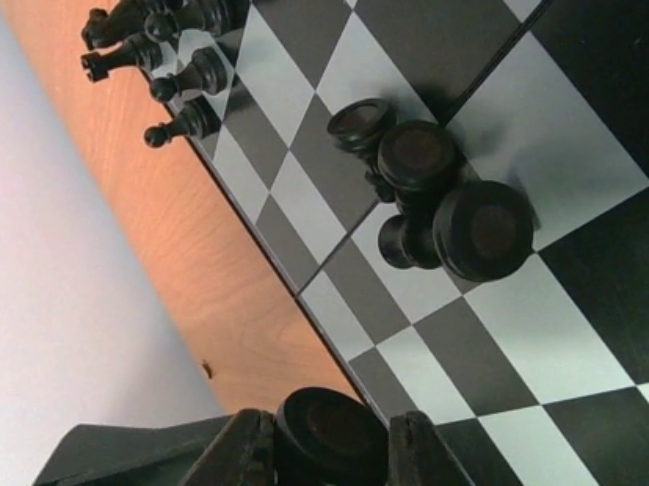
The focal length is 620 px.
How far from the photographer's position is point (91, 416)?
0.607m

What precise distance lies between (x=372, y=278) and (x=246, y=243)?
14.1 centimetres

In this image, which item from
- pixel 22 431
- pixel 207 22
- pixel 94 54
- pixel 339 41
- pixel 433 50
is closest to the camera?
pixel 433 50

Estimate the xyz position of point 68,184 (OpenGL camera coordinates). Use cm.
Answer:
(-26.4, 6.1, -62.9)

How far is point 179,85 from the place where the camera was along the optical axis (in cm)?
19.6

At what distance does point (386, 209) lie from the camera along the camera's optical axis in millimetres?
161

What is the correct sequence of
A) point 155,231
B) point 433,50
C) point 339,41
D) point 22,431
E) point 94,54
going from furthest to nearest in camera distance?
point 22,431
point 155,231
point 94,54
point 339,41
point 433,50

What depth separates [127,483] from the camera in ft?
0.427

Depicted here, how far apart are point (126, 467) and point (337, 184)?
0.091 m

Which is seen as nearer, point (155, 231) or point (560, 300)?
point (560, 300)

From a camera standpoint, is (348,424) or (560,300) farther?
(560,300)

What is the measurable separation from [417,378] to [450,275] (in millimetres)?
55

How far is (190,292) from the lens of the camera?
0.477m

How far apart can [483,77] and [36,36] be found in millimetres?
485

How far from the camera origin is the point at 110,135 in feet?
1.457

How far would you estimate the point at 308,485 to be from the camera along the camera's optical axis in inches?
3.37

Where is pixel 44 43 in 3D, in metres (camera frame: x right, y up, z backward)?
(-0.222, 0.158, -0.479)

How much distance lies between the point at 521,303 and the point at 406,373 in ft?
0.235

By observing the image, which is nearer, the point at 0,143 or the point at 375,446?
the point at 375,446

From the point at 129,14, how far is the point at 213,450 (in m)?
0.173

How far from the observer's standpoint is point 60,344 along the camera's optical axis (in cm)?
60.6

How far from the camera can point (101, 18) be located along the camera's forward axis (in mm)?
203

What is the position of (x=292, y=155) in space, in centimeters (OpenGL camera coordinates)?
(-1.0, 2.7, -19.0)
